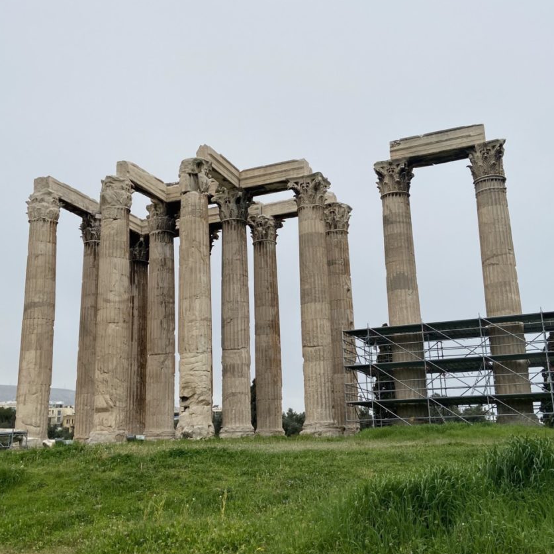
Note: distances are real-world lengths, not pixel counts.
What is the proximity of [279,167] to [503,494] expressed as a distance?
2610cm

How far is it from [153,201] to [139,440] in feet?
41.6

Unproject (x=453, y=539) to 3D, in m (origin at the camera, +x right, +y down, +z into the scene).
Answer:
(2.15, 3.21, 8.31)

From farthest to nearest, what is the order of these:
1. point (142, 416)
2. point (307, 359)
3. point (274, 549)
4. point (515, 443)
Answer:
point (142, 416) → point (307, 359) → point (515, 443) → point (274, 549)

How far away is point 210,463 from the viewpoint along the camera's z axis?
17949mm

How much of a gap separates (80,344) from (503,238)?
21.9 metres

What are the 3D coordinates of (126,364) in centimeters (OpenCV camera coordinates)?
(-656, 382, 2987)

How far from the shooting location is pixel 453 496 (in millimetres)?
9417

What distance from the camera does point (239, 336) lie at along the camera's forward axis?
3250cm

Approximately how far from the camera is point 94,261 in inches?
1457

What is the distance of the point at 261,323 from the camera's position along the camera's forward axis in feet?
119

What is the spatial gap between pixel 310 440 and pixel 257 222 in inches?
581

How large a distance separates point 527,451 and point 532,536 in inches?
98.0

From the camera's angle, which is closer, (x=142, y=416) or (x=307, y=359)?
(x=307, y=359)

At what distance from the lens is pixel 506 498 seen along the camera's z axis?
959 cm

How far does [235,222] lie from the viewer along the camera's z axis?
3422 cm

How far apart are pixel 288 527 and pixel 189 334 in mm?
18707

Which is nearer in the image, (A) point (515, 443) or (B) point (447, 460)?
(A) point (515, 443)

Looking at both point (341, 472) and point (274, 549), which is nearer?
point (274, 549)

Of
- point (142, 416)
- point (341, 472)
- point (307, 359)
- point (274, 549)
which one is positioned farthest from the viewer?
point (142, 416)

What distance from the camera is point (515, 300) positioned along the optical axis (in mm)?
30369

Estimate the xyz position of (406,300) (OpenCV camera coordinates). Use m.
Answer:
(6.10, 1.09, 32.14)

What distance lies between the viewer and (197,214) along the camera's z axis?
30.1m
